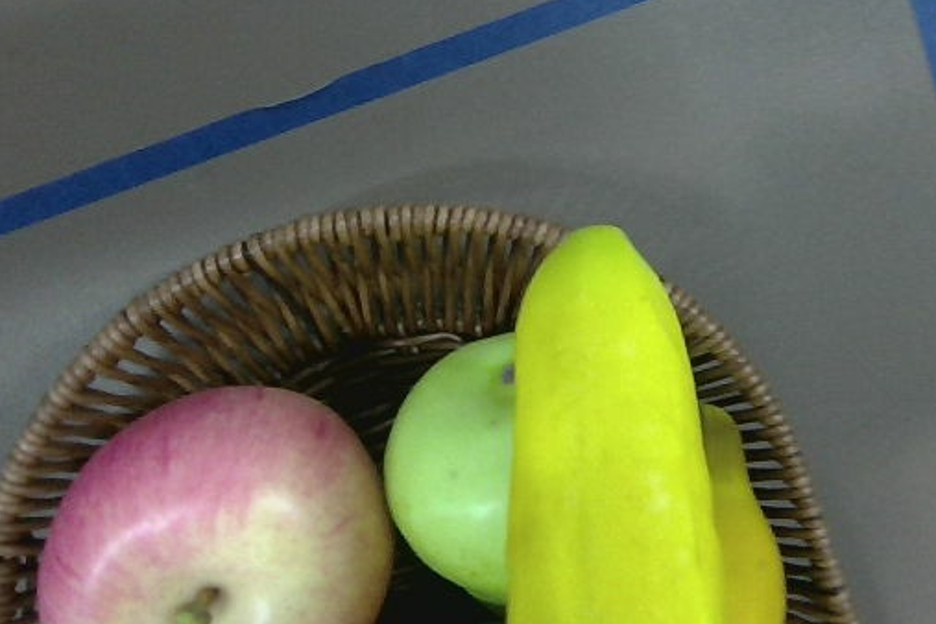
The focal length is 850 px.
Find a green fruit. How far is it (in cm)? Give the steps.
Position in the image: (449, 449)
Edges: (443, 576), (452, 351)
Size in the image = sqrt((452 - 443)^2 + (576 - 351)^2) = 225 px
Actual size: about 5.4 cm
Depth = focal length * actual size / size in the image = 850 * 5.4 / 225 = 20.4 cm
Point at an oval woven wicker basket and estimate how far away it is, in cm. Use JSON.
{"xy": [335, 307], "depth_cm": 24.3}
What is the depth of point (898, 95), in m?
0.27
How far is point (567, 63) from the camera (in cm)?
26.2
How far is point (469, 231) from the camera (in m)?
0.23
